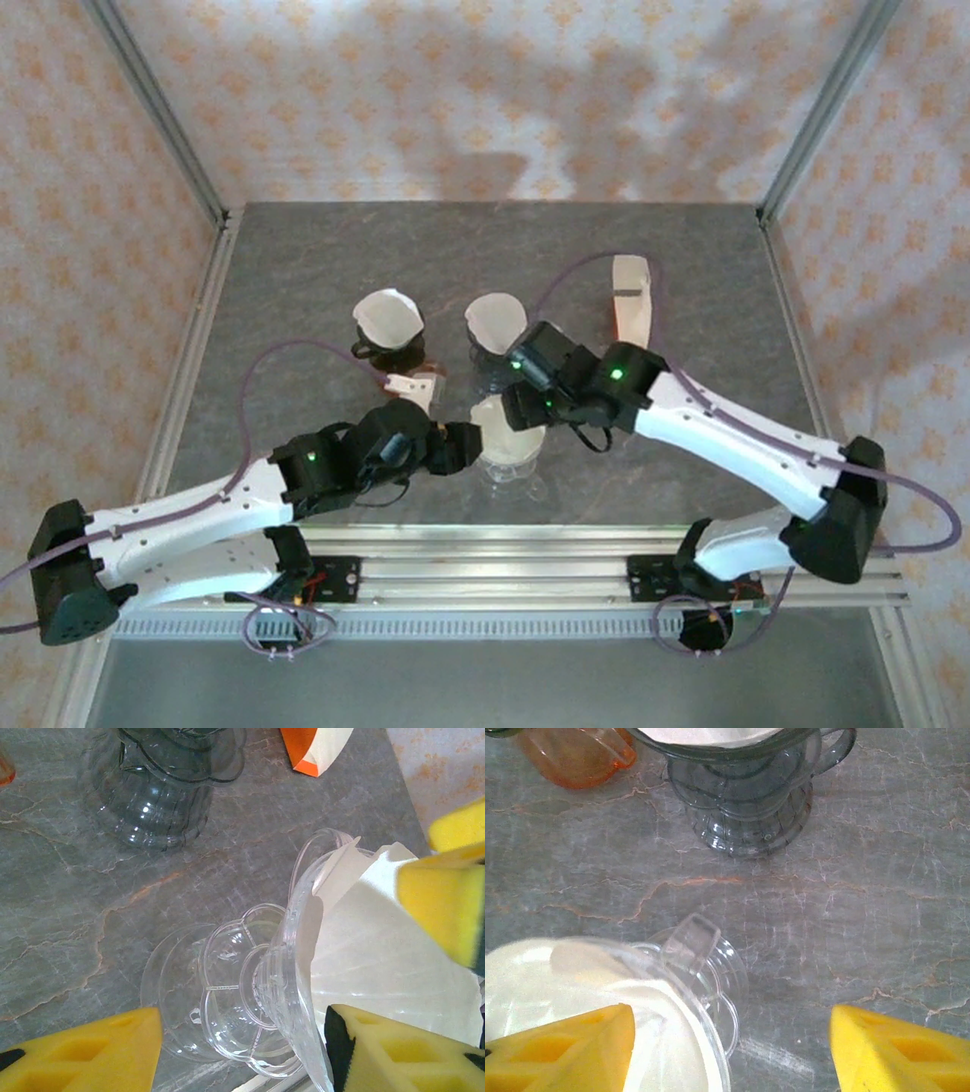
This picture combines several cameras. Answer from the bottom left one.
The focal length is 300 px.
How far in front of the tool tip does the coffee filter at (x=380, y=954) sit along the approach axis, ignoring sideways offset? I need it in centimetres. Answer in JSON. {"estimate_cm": 5.8}
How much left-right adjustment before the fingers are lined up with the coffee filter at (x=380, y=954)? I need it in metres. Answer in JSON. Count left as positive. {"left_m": -0.070}
